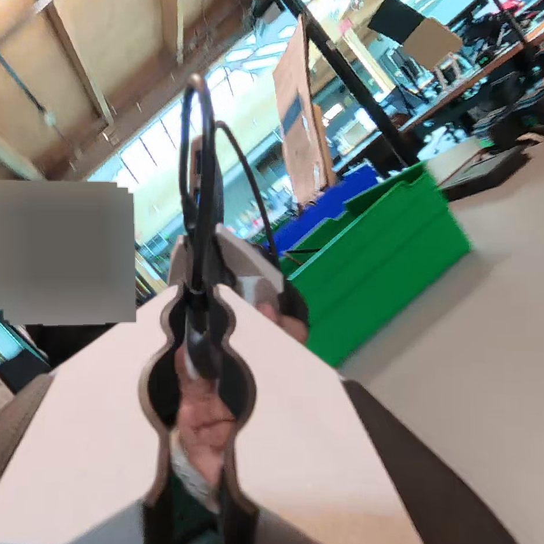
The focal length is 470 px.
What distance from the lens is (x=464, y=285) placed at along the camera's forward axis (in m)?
0.47

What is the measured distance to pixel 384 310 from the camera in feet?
1.62

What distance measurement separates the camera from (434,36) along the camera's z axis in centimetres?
275.6

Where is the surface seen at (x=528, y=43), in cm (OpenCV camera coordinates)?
(98.2, -87.9, 220.7)

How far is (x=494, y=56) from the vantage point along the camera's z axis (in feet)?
8.34

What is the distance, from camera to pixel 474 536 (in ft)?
0.22

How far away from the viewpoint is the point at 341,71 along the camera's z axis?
1.72m

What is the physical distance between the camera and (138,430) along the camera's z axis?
0.08 metres

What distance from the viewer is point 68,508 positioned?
0.06 meters

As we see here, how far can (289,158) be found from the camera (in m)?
1.55
